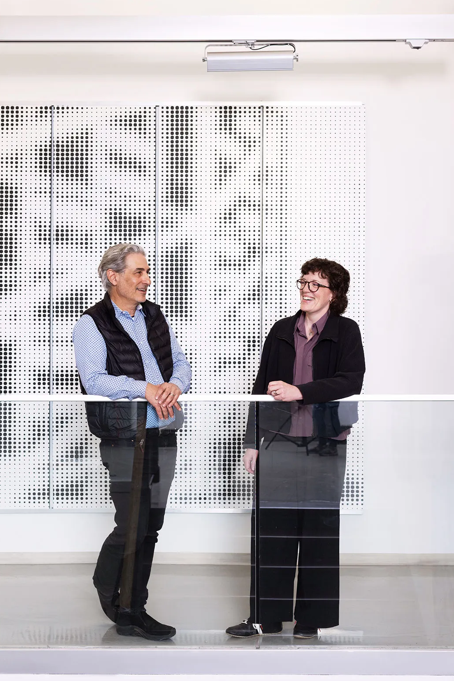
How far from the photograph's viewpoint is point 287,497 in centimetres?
302

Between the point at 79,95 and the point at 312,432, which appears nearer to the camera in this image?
the point at 312,432

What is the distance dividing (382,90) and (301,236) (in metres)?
1.14

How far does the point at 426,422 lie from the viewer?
299 cm

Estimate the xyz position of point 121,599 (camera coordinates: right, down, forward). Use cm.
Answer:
(-49, 120, 303)

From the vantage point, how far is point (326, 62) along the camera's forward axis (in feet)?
14.6

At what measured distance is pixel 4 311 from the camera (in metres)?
4.41

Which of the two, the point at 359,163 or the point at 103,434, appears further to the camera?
the point at 359,163

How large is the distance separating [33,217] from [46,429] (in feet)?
6.52

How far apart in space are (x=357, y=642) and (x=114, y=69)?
12.4 feet

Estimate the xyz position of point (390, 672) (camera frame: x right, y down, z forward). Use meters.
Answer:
(0.76, 1.54, 3.05)

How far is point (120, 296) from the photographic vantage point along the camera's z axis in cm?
327

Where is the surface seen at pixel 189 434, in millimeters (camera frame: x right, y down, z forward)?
(-173, 428, 2979)

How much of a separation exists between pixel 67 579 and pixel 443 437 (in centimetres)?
186

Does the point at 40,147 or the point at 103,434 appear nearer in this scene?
the point at 103,434

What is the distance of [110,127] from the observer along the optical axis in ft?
14.4

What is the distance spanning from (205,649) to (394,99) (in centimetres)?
360

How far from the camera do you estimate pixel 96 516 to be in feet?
9.94

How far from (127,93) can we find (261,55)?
3.43 ft

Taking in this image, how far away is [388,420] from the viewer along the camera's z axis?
2.99 metres

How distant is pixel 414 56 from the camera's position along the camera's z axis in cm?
444
